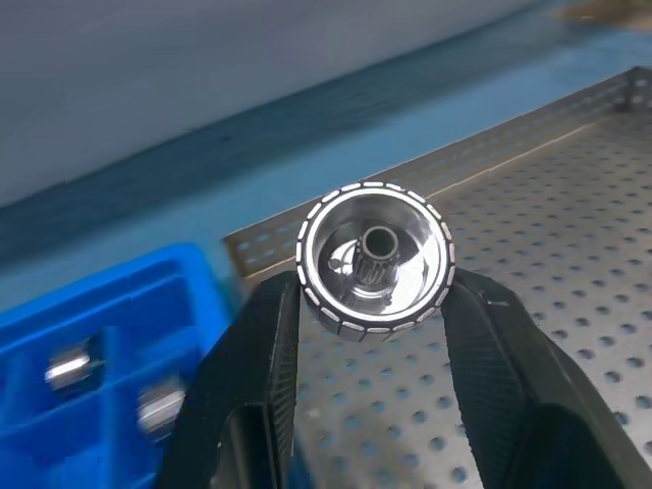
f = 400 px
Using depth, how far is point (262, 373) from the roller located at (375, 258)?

The distance is about 0.041 meters.

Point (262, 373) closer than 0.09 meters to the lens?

Yes

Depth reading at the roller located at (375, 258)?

0.095 meters or so.

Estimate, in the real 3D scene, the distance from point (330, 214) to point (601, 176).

approx 0.308 meters

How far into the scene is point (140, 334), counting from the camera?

It's roughly 0.235 meters from the lens.

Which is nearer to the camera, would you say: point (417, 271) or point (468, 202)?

Point (417, 271) is the nearer one.

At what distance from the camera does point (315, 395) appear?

Roughly 0.220 meters.

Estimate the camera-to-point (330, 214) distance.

I'd estimate 0.103 meters.

